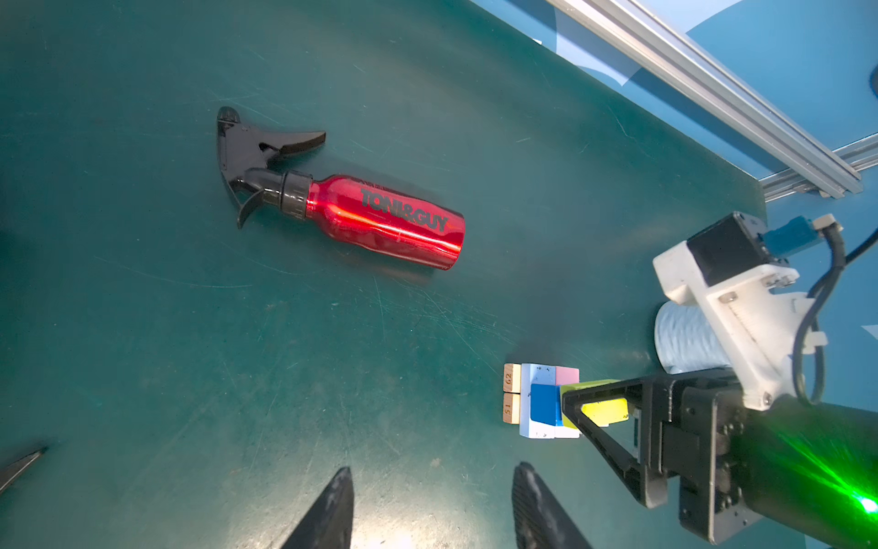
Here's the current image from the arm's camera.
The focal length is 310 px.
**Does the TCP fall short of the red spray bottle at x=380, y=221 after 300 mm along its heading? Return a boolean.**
False

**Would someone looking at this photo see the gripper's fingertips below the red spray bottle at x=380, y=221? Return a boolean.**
True

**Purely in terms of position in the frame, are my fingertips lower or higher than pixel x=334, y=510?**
Higher

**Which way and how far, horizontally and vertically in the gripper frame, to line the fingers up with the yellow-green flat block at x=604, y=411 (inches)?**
5.1 in right, then 3.3 in down

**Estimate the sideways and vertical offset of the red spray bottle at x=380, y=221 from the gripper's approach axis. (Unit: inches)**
1.4 in left, then 1.5 in up

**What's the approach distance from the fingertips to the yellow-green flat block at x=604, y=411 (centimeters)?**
About 10.9 cm

